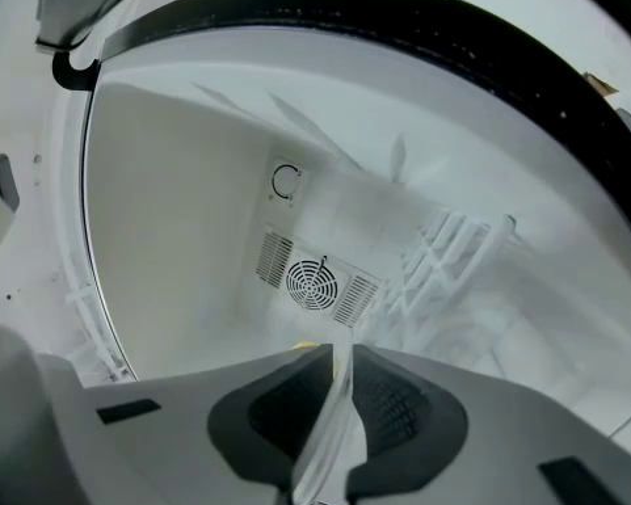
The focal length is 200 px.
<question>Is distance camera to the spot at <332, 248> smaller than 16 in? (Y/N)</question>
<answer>Y.</answer>
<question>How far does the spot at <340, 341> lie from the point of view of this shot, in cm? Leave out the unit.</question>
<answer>31.4</answer>
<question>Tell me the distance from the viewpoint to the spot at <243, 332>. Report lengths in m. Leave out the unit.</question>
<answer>0.370</answer>
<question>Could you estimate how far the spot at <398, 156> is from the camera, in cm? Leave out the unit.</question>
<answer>6.2</answer>
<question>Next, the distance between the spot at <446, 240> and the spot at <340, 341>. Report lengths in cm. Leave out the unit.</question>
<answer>26.4</answer>
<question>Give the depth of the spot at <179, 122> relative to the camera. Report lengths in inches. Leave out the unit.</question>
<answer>5.1</answer>
